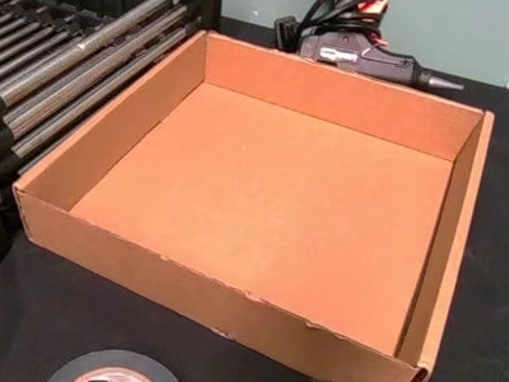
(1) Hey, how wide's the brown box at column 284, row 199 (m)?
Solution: 0.202 m
